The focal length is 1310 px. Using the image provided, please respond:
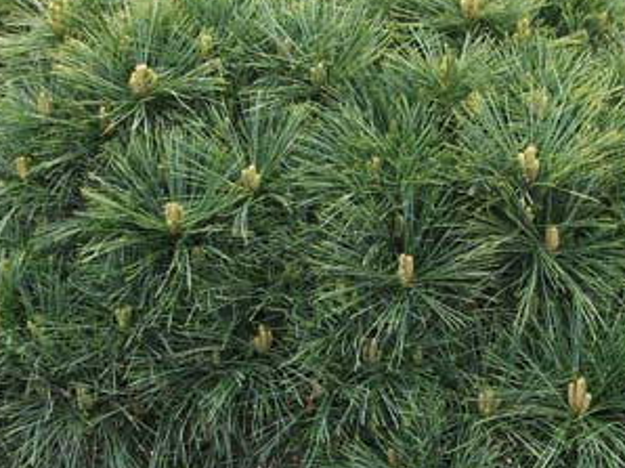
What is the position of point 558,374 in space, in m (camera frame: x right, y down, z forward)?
(0.33, 0.19, 1.75)

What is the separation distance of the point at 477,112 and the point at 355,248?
0.26 metres

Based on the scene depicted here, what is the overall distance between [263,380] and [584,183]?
52cm

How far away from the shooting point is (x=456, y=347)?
1.80m

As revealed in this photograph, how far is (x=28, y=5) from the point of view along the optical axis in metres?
2.40

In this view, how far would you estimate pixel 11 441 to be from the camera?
6.25 ft

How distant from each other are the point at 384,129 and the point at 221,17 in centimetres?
35

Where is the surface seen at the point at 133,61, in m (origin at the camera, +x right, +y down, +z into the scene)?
(-0.27, -0.25, 1.97)

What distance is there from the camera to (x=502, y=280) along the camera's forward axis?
182 centimetres

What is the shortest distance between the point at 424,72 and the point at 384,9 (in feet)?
0.70

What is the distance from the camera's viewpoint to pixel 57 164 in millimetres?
1947

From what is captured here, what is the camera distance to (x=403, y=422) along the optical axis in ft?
5.74

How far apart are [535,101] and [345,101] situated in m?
0.28

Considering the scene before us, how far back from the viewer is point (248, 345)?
5.99 ft

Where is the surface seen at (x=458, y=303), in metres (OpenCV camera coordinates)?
(0.20, 0.10, 1.80)

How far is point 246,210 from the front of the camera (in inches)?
71.4

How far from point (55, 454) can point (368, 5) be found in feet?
2.77

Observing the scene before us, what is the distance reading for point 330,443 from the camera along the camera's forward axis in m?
1.80
